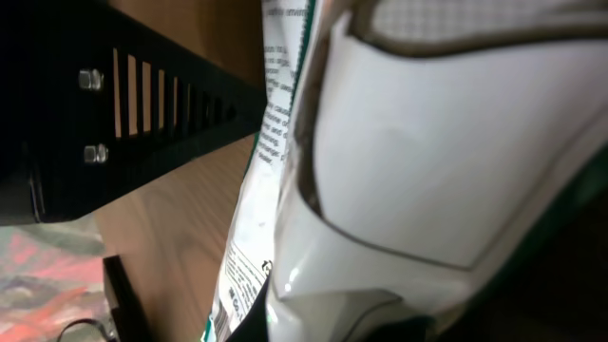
Compute the depth difference, the spot at 178,161 minus the spot at 568,294. Use cm.
=> ~4.7 cm
Less than 6 cm between the lens and the spot at 277,26? Return a boolean.
=> False
Tell me how far into the scene the spot at 220,202 sits, measured from the camera. Use cm.
=> ~17.6 cm
